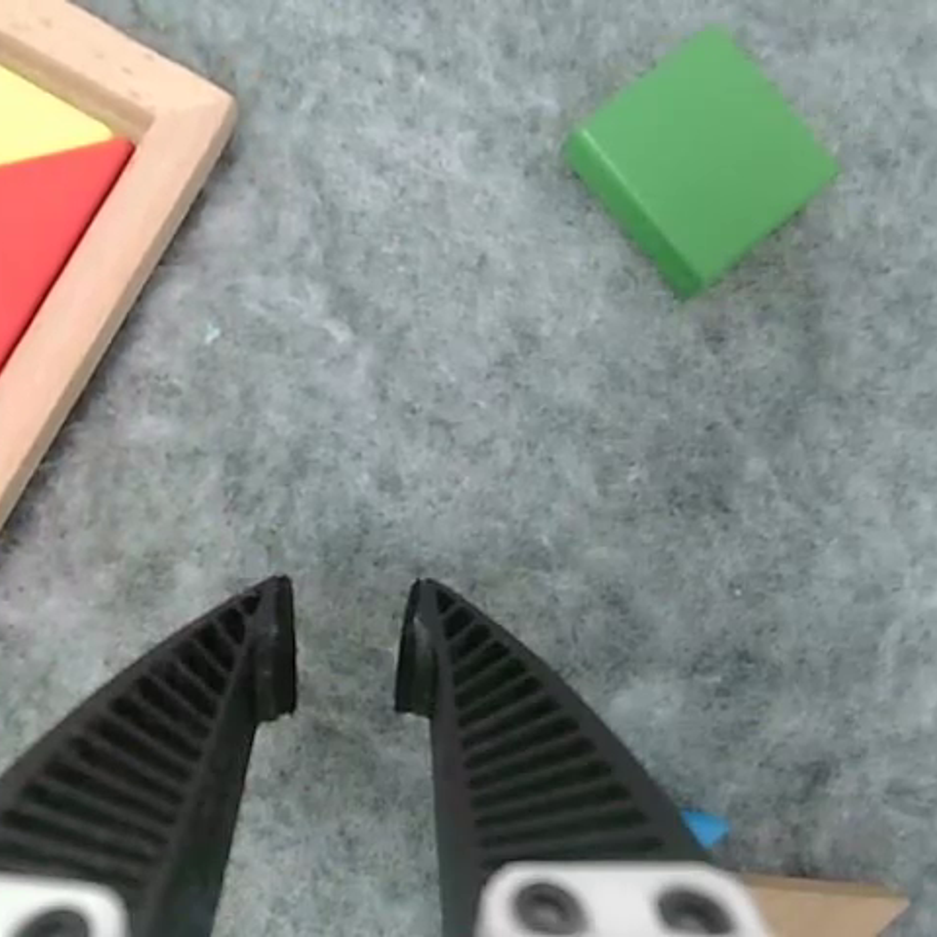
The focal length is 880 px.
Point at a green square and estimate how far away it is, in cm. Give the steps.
Pixel: (701, 159)
Endpoints: (621, 225), (780, 92)
Size in the image = sqrt((780 - 621)**2 + (225 - 92)**2) = 207 px
Actual size ~ 3.7 cm
Distance from the camera = focal length * actual size / size in the image = 880 * 3.7 / 207 = 15.7 cm
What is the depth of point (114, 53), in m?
0.14
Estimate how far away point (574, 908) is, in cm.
7.3
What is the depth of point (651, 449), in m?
0.16
